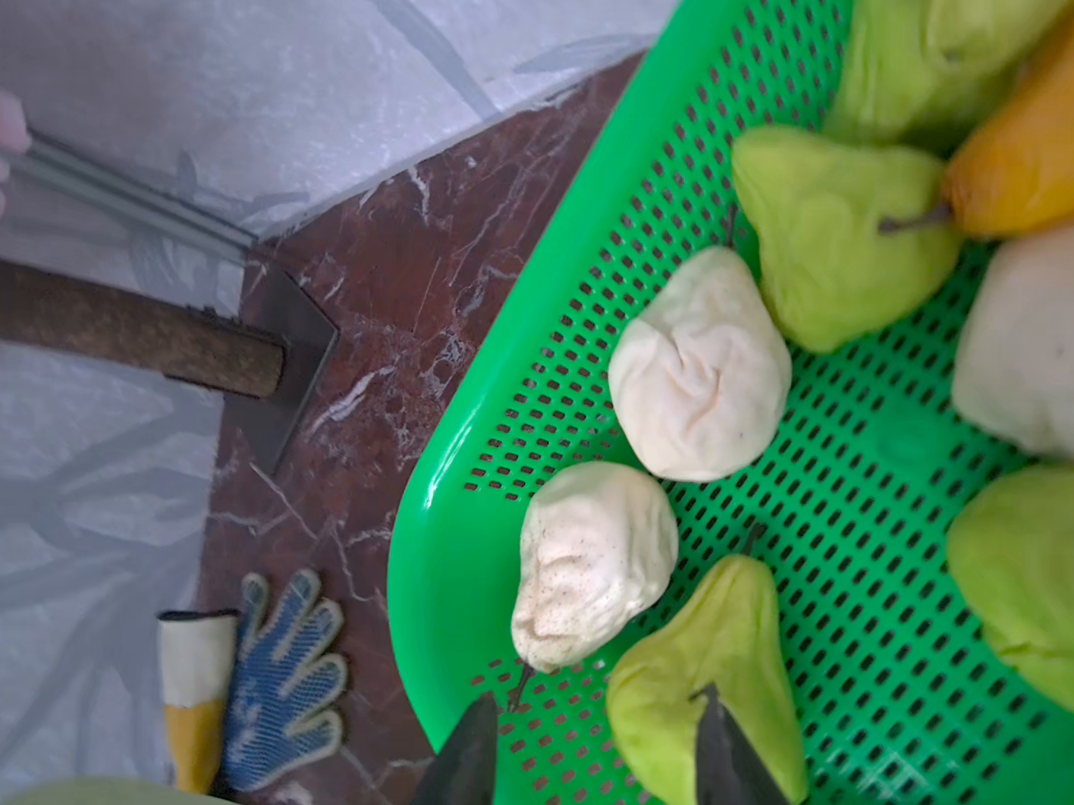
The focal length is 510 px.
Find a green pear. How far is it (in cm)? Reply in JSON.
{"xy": [717, 643], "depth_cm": 17.9}
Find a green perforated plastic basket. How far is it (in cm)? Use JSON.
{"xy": [965, 782], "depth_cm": 18.1}
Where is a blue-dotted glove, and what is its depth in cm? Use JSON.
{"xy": [283, 728], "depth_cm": 39.3}
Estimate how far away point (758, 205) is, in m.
0.200
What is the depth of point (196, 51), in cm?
37.6
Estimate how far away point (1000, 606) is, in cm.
14.0
